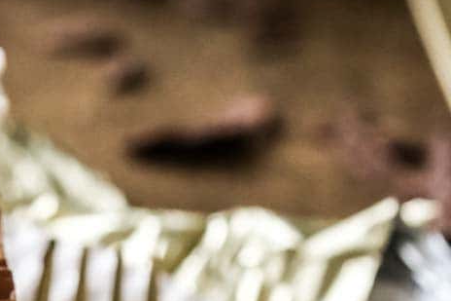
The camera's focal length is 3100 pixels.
[request] the depth at the chocolate shaving at (212, 133)? Round it.
[reply] around 0.61m
[request] How far is it from the chocolate shaving at (212, 133) over to point (410, 132)? Round it.
[reply] around 0.04m
[request] Could you check if point (410, 132) is closer to the camera than 0.4m? Answer yes or no.
[reply] no
[request] What's the camera's distance to point (242, 110)? Round it.
[reply] around 0.62m
[request] Please give distance of point (399, 81) from point (242, 110). Round it.
[reply] around 0.04m
[request] Please report the distance between the lens and point (399, 81). Round it.
[reply] around 0.64m
[request] So how far away from us is point (329, 80) in this picture? Round it.
[reply] around 0.64m
